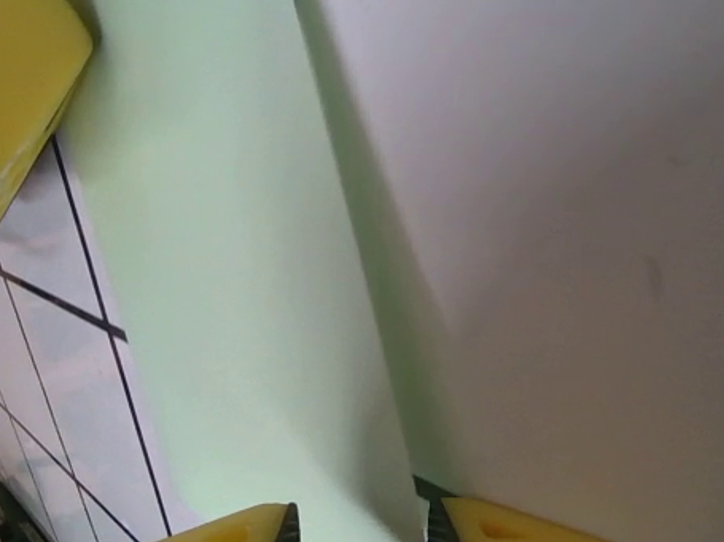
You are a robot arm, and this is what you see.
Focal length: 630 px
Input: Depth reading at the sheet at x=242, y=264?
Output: 112 mm.
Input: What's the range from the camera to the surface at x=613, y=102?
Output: 58 mm.
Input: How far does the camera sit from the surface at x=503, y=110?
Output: 66 mm.
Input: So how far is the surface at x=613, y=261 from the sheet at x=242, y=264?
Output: 68 mm.
